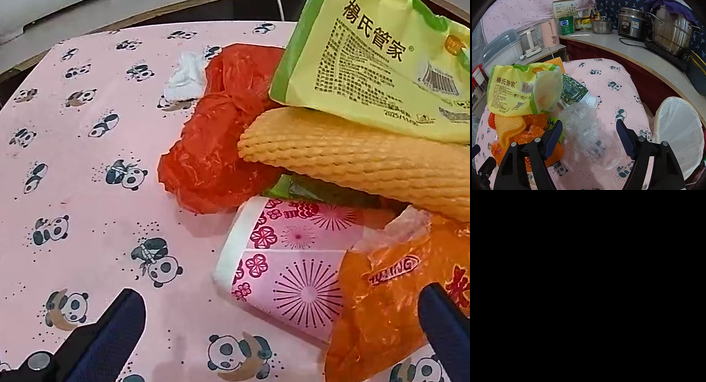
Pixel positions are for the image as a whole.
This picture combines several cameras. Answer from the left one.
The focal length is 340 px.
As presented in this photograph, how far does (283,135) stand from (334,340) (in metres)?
0.103

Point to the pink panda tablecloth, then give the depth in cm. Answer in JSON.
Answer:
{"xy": [70, 217], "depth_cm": 23.4}

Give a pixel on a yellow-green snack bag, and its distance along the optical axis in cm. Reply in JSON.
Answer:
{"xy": [393, 64], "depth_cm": 16.8}

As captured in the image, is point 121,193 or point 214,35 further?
point 214,35

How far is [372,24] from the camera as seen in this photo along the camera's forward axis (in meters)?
0.162

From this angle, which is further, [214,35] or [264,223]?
[214,35]

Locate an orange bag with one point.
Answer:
(420, 283)

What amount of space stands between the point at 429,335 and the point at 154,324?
0.147 metres

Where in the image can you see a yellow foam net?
[371, 162]

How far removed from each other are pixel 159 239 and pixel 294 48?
144 millimetres

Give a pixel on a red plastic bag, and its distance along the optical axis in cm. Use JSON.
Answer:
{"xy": [218, 146], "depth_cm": 17.8}

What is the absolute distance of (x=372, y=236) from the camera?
12.4 cm

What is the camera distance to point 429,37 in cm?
16.8

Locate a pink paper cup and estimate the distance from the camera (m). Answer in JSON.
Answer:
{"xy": [289, 266], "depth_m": 0.158}

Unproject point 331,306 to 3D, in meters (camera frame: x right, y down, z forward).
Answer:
(0.044, 0.054, 0.147)

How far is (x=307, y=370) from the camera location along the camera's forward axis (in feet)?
0.523

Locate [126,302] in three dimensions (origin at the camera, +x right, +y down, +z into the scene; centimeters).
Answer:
(-3.6, 3.6, 10.1)

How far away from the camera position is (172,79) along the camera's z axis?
0.317 m

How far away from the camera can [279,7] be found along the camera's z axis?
0.579 meters

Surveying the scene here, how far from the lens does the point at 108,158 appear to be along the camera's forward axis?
267 mm

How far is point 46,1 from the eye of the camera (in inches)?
19.91

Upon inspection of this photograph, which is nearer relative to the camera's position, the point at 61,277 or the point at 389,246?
the point at 389,246

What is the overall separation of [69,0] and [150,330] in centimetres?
64.5
